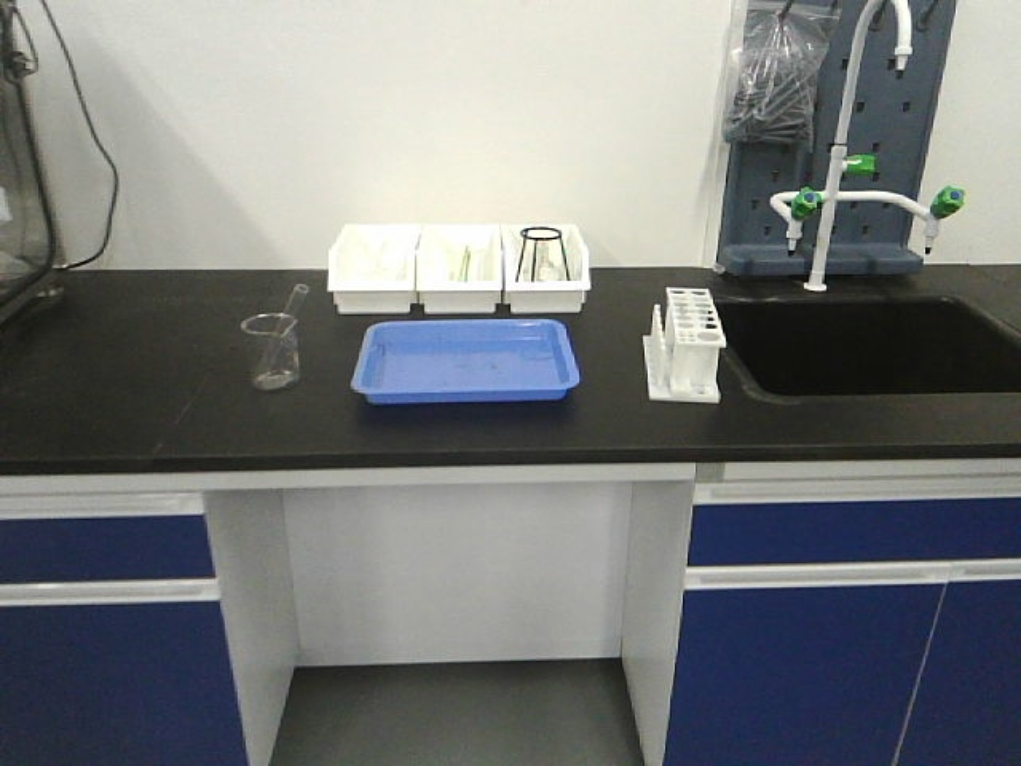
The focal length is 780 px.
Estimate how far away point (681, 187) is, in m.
1.651
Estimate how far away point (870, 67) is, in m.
1.539
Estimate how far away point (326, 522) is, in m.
1.537
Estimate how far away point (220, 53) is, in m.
1.544
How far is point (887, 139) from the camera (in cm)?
158.8
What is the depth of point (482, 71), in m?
1.554
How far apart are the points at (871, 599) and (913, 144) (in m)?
0.942
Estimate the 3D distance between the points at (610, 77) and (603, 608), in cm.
108.9
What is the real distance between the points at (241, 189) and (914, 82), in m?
1.376
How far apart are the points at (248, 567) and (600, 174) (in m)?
1.016
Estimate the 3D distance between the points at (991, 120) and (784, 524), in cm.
100.4
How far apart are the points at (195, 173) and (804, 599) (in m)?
1.417
